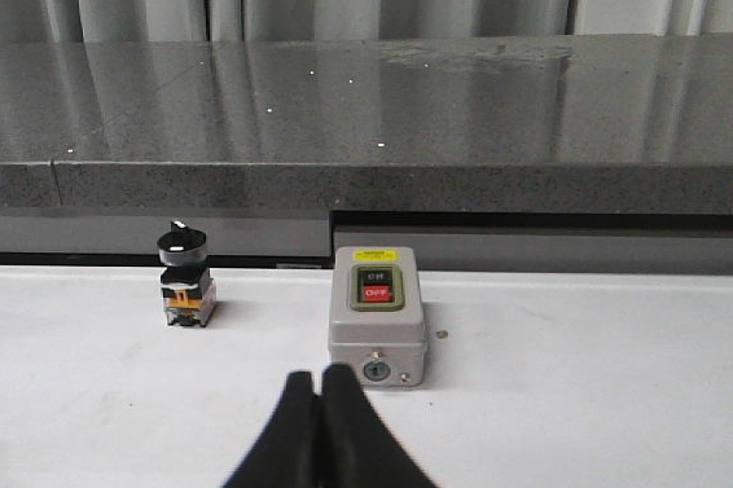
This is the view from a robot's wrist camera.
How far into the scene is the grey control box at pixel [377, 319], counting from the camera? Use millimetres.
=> 379 millimetres
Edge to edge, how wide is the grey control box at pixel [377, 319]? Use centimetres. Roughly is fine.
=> 5 centimetres
